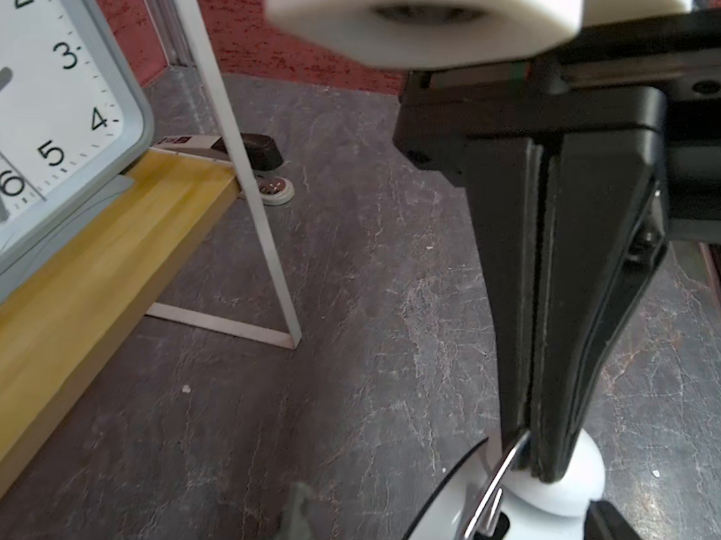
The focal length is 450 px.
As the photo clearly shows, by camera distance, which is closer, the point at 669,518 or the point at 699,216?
the point at 699,216

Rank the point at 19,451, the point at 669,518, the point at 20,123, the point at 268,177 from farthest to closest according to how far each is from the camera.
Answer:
the point at 268,177 > the point at 669,518 > the point at 20,123 > the point at 19,451

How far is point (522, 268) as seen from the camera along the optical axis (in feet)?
0.350

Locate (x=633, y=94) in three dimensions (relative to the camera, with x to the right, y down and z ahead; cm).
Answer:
(6.1, -3.7, 9.2)

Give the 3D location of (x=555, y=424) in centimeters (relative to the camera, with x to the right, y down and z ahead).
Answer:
(4.8, 3.6, 10.4)

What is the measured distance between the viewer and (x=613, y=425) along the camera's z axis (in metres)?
0.310

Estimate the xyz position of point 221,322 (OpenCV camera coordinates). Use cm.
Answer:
(-11.1, 4.1, 41.1)

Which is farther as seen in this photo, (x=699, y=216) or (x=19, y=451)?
(x=19, y=451)

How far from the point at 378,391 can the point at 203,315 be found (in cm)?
16.7

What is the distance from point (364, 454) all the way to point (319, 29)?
30.5 centimetres

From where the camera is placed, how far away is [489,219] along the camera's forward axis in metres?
0.113

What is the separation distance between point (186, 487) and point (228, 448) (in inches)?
1.25

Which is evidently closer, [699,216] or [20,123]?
[699,216]

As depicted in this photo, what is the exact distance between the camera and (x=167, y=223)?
24.9 cm

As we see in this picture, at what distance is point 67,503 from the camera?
33.2 cm

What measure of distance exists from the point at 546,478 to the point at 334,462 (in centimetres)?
23.6

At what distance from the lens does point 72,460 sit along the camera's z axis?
0.351m

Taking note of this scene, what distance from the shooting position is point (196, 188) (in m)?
0.265

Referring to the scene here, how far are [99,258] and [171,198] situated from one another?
4.4cm

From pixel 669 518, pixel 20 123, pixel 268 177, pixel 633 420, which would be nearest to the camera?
pixel 20 123

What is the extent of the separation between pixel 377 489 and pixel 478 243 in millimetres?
241

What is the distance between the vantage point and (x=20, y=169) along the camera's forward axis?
0.234 m

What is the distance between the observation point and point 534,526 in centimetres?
11.5
